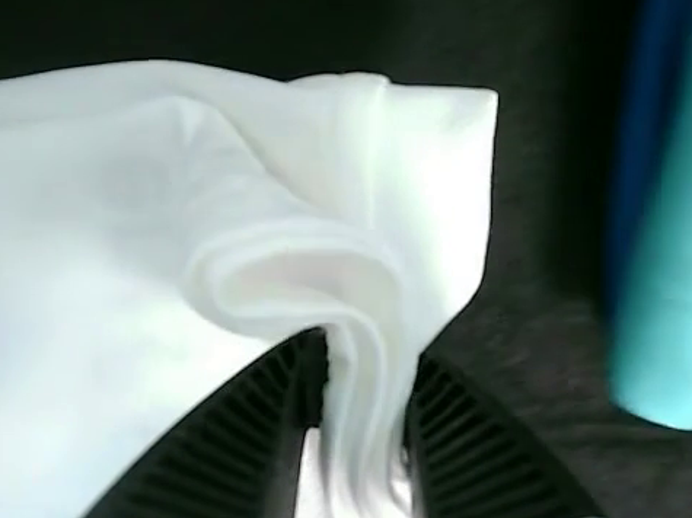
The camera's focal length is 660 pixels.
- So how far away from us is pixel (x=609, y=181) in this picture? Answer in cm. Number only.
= 14.8
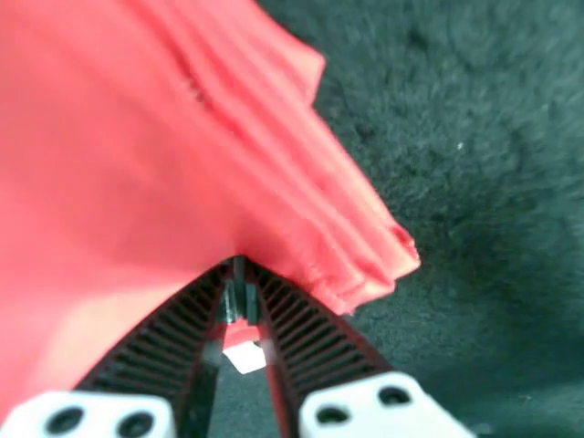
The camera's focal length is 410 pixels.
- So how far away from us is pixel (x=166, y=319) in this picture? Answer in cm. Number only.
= 9.5
